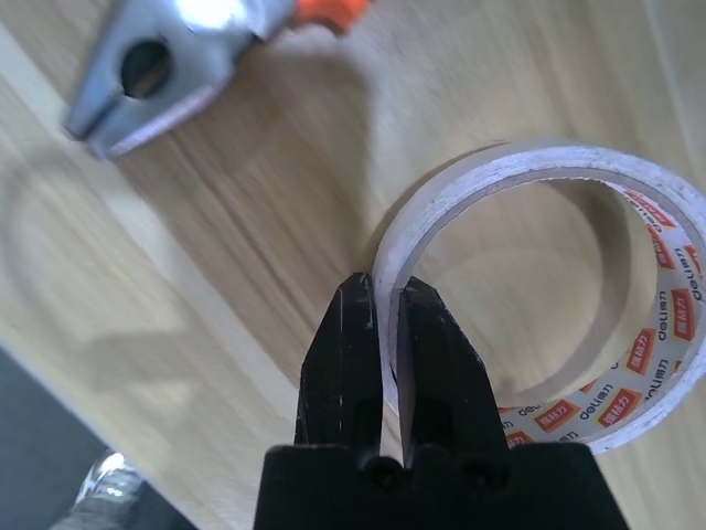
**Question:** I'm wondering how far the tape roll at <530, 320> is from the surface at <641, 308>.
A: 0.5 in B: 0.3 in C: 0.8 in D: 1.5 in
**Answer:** D

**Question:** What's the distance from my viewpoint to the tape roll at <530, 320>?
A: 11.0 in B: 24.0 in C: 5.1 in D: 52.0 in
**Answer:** C

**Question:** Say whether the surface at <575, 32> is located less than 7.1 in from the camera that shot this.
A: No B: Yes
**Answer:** B

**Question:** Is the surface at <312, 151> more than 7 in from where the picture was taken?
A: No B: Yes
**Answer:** A

